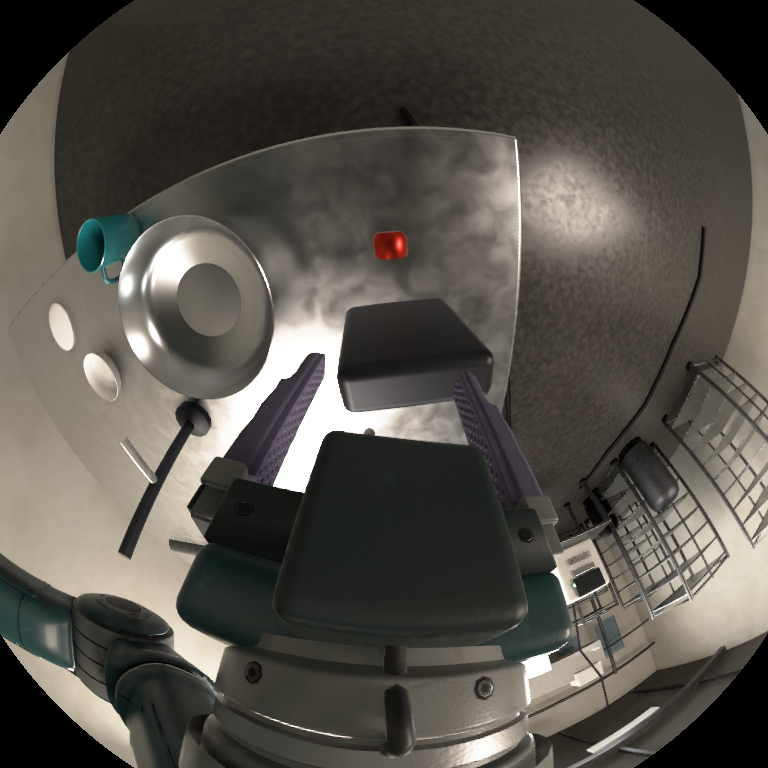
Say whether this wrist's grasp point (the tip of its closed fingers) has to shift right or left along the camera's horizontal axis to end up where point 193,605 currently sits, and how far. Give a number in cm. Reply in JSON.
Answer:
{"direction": "left", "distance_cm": 3.8}

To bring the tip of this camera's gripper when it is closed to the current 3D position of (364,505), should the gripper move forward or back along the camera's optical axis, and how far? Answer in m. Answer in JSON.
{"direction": "back", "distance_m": 0.133}

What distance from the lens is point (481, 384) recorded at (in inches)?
9.22

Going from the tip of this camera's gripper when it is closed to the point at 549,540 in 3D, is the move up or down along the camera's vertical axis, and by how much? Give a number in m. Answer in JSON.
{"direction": "down", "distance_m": 0.053}

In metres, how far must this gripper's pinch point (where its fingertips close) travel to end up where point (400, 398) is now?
0.071

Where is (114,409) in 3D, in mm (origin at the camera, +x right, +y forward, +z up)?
(-791, 533, -75)

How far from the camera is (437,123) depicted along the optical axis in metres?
0.844

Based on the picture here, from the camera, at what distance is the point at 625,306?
1390 millimetres

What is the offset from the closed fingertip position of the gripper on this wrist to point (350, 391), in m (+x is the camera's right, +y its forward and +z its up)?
(-0.032, 0.060, -0.012)

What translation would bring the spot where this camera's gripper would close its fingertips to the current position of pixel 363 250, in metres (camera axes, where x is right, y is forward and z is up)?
(-0.037, 0.238, 0.208)

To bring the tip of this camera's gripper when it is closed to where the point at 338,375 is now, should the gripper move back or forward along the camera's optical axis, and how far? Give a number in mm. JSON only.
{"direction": "forward", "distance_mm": 58}

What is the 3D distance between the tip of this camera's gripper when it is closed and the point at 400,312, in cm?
17.2

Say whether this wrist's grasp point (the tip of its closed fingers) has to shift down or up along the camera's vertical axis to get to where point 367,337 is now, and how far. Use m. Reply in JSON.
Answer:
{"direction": "up", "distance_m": 0.040}

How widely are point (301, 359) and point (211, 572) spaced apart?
49.3 centimetres

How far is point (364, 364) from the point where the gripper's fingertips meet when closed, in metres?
0.061

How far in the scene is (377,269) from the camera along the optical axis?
426mm

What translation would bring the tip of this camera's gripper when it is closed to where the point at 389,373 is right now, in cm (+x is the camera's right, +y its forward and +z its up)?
(0.0, 5.4, 0.2)

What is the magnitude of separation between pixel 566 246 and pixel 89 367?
2.082 metres

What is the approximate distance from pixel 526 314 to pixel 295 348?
1.390 m

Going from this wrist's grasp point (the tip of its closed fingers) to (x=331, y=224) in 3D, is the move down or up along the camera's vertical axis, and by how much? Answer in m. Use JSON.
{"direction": "up", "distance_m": 0.244}
